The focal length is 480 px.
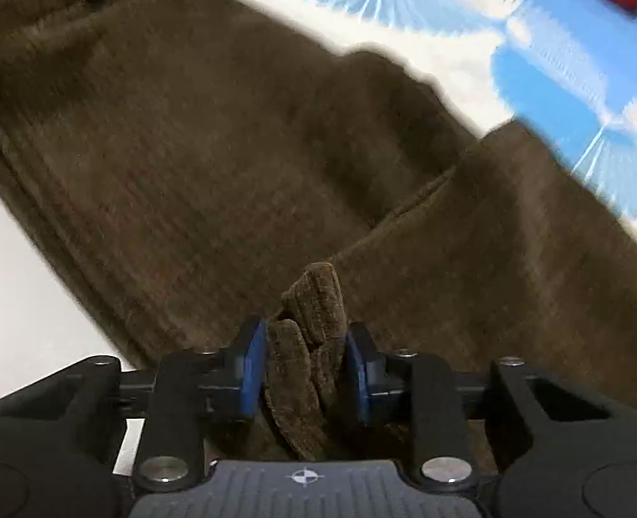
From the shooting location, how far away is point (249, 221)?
0.778 feet

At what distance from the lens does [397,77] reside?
0.934 feet

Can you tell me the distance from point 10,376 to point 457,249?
22.4 cm

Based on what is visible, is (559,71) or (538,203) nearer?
(538,203)

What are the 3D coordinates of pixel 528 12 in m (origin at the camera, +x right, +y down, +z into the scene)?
(0.281, -0.319, 0.527)

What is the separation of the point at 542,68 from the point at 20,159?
0.488 meters

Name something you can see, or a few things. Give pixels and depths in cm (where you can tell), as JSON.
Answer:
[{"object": "pants", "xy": [182, 146], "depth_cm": 25.3}, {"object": "brown cloth", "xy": [311, 293]}]

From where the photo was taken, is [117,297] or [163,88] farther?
[163,88]

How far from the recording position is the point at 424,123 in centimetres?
27.4

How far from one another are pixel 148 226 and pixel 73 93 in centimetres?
11.2

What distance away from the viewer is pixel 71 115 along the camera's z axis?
24.8cm

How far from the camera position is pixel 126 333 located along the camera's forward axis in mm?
200

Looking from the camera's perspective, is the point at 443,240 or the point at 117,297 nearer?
the point at 117,297

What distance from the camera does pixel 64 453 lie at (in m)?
0.058

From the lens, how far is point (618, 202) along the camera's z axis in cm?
35.2

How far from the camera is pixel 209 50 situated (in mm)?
293

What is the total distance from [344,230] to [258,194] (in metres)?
0.048

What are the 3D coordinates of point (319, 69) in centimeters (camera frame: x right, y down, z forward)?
(0.1, -12.1, 28.9)
